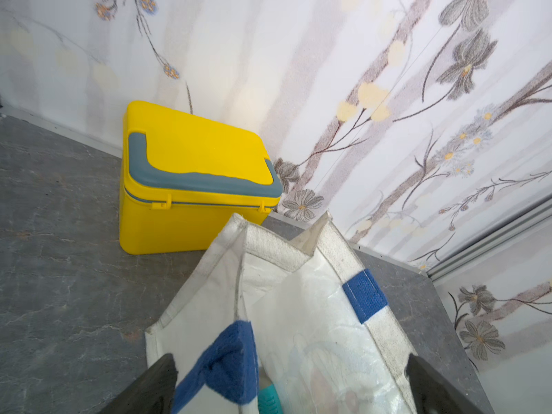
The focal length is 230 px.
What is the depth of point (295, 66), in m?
0.40
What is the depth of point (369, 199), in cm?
61.6
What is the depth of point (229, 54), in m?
0.38
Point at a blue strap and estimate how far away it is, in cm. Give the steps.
Position in the image: (363, 292)
Endpoints: (351, 304), (378, 287)
Apparent span = sqrt((378 - 351)^2 + (304 - 287)^2) = 32 px
Physical span: about 3.3 cm
Depth = focal length * physical span / apparent span = 230 * 3.3 / 32 = 23.7 cm
